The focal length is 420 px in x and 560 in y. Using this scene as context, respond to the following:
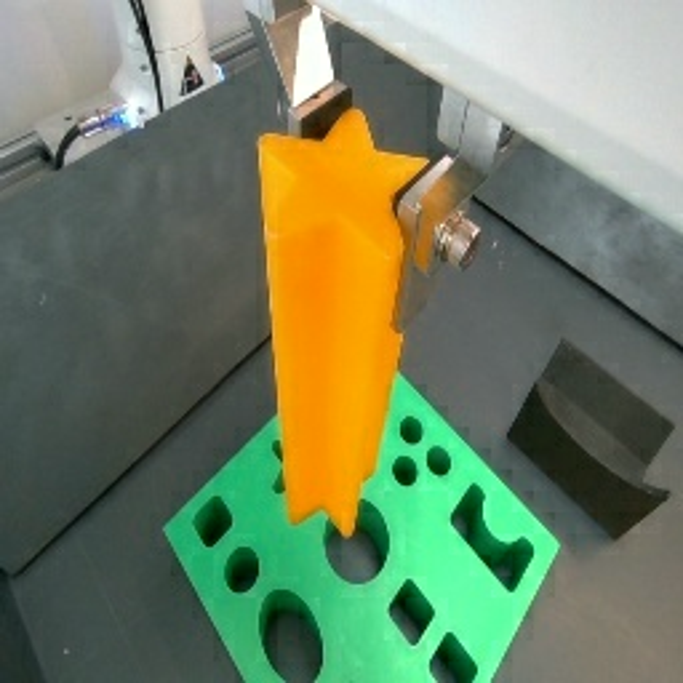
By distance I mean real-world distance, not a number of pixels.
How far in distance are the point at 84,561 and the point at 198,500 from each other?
0.398 ft

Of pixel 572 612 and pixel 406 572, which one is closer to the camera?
pixel 406 572

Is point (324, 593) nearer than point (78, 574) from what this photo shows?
Yes

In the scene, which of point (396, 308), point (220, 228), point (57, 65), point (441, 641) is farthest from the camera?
point (57, 65)

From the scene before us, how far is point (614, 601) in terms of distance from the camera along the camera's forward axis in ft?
1.190

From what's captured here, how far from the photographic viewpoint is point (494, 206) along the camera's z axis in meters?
0.609

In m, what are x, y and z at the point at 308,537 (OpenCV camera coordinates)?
(-0.020, 0.116, 0.333)

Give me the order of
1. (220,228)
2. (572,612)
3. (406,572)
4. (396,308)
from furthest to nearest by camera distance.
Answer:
(220,228) > (572,612) > (406,572) > (396,308)

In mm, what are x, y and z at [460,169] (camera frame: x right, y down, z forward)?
(33, -35, 110)

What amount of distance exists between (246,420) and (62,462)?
167 millimetres

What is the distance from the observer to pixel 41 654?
1.089 feet

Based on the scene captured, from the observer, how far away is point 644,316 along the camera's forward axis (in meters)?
0.515

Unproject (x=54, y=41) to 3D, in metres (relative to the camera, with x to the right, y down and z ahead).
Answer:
(-0.437, -0.357, 0.649)

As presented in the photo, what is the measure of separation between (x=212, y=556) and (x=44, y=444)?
0.564 feet

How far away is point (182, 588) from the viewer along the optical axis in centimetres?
35.9

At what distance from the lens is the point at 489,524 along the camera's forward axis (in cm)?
34.2

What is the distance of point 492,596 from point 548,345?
0.269 m

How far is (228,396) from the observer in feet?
1.481

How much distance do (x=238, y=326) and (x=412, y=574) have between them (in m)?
0.262

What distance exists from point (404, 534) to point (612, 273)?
41.6 centimetres

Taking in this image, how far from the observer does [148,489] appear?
399 millimetres

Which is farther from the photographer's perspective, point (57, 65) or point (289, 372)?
point (57, 65)

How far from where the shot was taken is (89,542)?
14.75 inches
